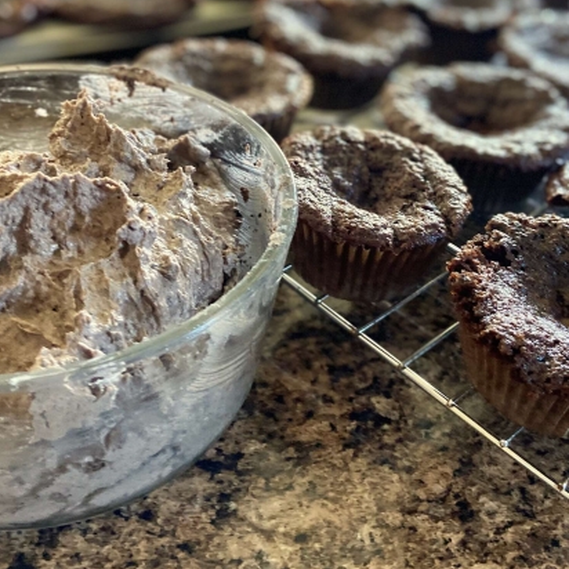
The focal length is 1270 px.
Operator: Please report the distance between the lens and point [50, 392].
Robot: ~39.8 cm
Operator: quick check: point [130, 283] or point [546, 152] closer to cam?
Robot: Point [130, 283]
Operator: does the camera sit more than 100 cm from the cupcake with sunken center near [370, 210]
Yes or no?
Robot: No
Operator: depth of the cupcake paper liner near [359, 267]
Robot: ~47.2 cm
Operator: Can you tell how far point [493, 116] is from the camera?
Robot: ~55.2 cm
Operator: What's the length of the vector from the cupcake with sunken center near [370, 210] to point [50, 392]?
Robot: ~16.1 cm
